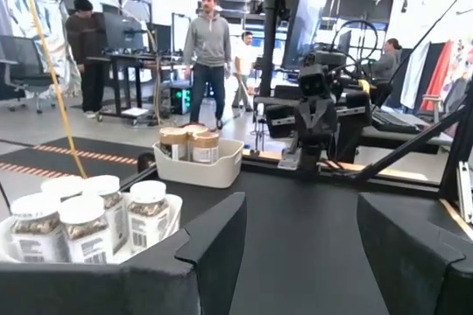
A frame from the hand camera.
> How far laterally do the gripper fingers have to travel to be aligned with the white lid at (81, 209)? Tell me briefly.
9.1 in left, roughly.
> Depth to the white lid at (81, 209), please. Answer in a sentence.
It's 12.6 in away.
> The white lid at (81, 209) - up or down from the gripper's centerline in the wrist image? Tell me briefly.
Down, toward the white lid at (81, 209).
